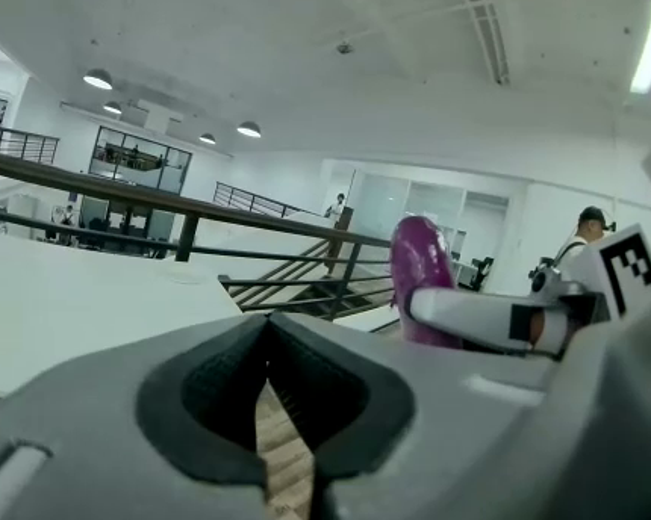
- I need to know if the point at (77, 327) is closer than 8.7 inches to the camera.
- Nope.
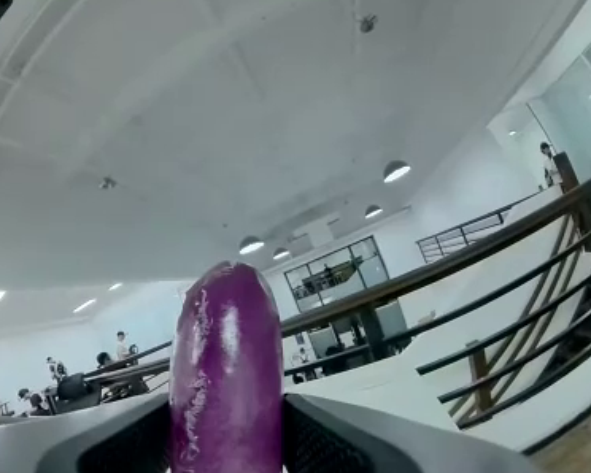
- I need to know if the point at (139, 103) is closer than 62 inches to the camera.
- Nope.
